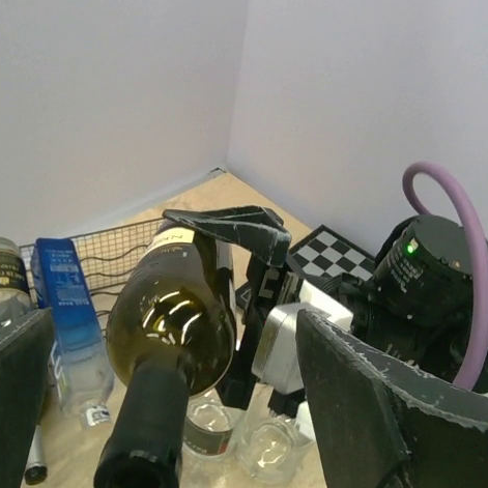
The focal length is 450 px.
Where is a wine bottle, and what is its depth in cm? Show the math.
Position in the image: (171, 329)
Opposite edges: (108, 352), (230, 362)
Span in the image = √((230 - 108)² + (362 - 352)²) = 122 px
Real span ≈ 6.4 cm
Depth = focal length · real span / span in the image = 450 · 6.4 / 122 = 23.6 cm
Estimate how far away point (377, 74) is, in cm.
79.0
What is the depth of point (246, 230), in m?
0.30
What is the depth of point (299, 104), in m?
0.94
